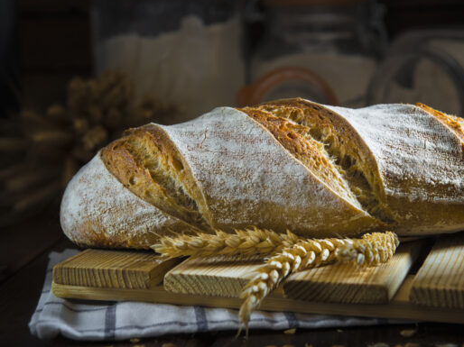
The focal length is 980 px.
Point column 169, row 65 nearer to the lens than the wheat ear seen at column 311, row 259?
No
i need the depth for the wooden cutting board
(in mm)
527 millimetres
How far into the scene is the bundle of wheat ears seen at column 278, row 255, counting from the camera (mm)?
532 millimetres
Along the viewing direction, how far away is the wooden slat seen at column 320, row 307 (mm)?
536 millimetres
